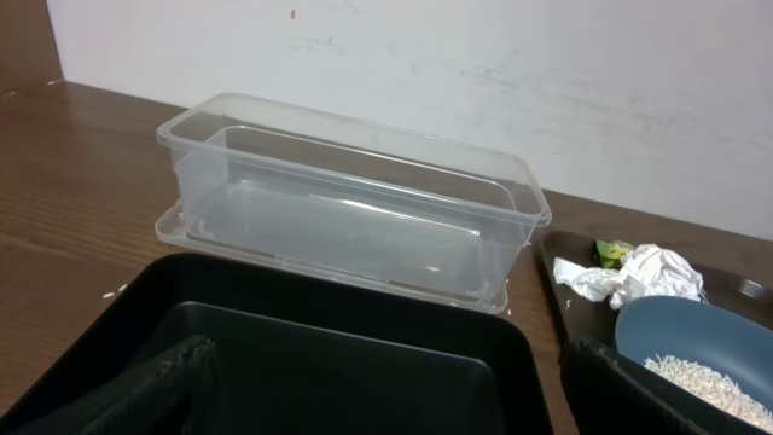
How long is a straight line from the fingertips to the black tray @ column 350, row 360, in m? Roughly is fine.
0.20 m
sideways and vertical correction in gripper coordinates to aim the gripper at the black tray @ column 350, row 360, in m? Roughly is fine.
0.03 m left, then 0.14 m down
